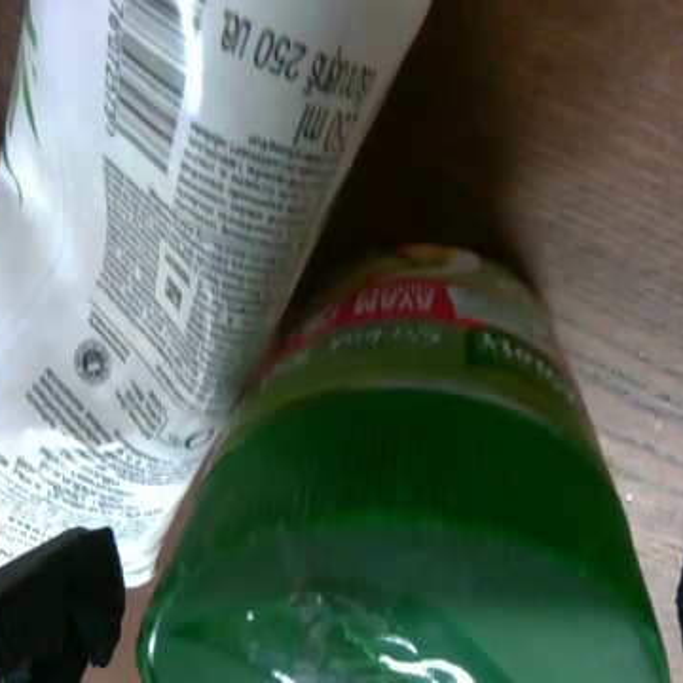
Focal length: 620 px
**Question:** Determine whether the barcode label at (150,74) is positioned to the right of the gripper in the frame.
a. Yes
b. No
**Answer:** b. No

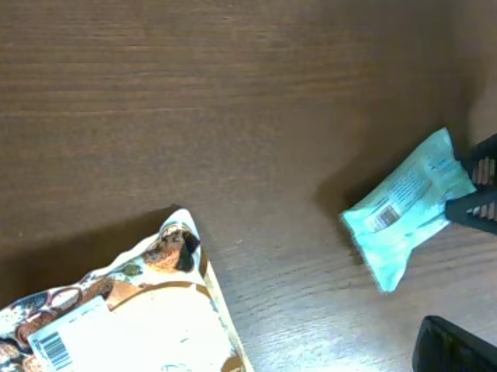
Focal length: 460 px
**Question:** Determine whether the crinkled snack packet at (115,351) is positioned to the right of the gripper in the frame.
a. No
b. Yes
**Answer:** a. No

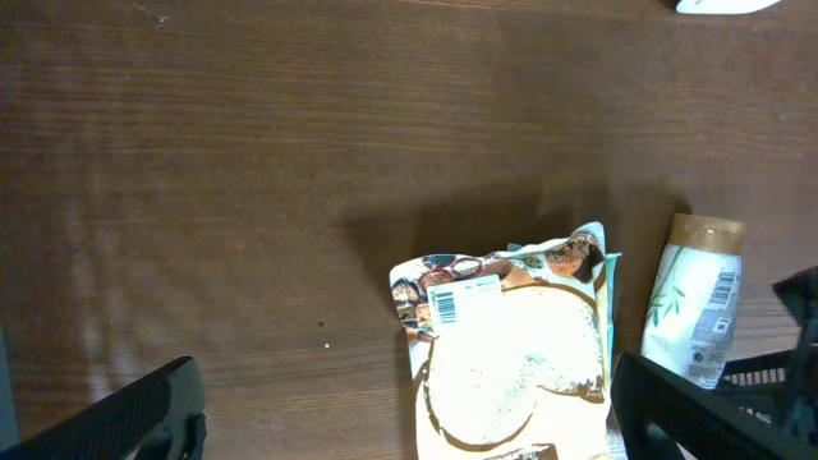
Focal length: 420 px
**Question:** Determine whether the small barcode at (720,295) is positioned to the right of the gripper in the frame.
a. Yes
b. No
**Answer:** a. Yes

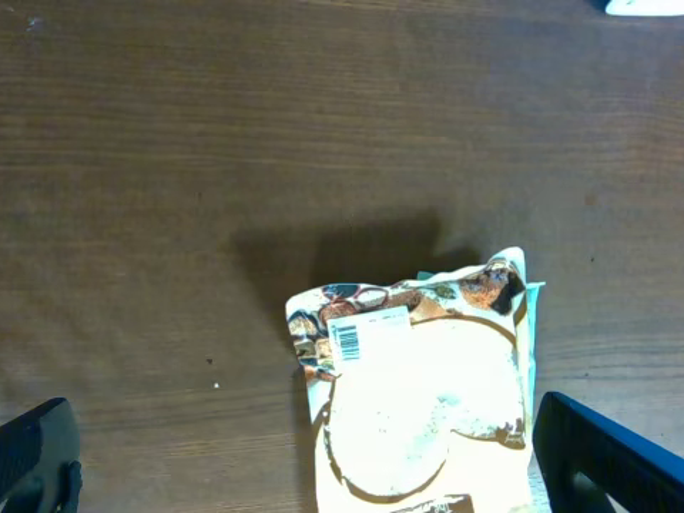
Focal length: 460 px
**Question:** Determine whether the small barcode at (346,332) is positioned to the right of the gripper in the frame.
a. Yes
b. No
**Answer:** a. Yes

